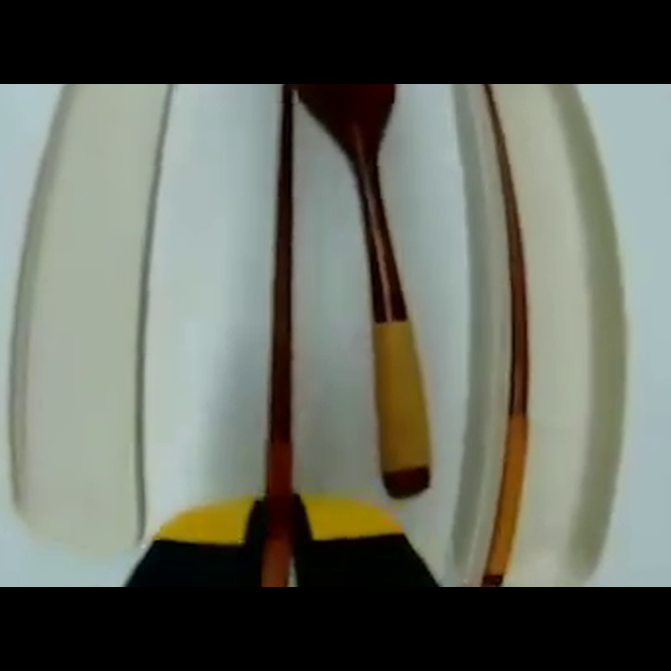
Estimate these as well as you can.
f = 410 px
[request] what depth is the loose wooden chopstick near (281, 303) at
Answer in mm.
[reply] 121 mm
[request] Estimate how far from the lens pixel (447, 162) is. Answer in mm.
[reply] 138 mm
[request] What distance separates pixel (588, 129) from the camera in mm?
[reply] 127 mm
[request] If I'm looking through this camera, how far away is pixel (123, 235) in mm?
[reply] 127 mm
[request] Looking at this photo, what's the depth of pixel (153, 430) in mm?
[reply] 121 mm
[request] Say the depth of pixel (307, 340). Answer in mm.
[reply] 127 mm
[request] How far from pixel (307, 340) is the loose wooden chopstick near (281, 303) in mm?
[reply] 15 mm
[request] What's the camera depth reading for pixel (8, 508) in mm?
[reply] 111 mm
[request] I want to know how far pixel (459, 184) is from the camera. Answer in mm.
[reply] 137 mm
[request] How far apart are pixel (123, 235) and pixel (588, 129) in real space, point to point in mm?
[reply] 186 mm
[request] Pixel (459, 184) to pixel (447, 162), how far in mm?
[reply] 9 mm
